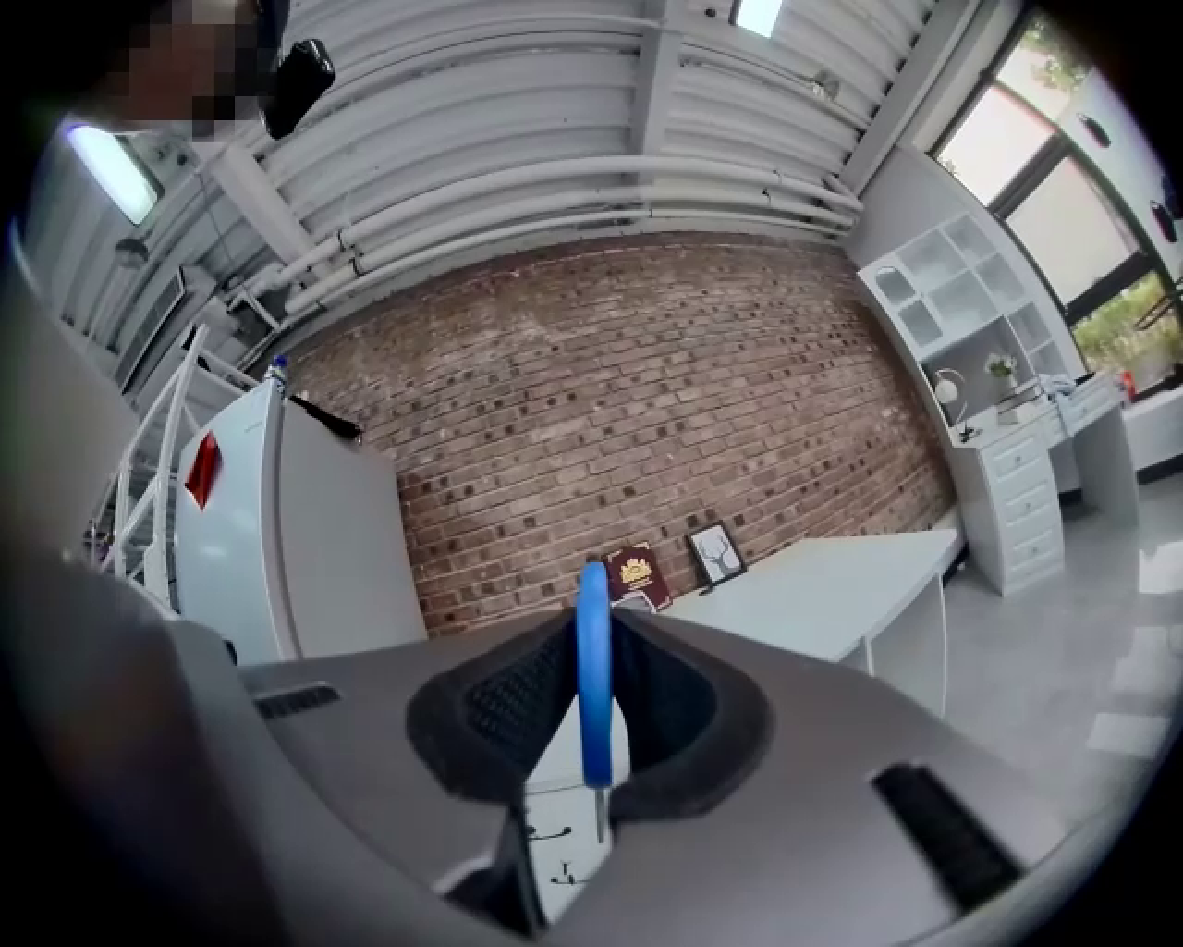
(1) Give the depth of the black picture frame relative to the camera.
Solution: approximately 34.5 inches
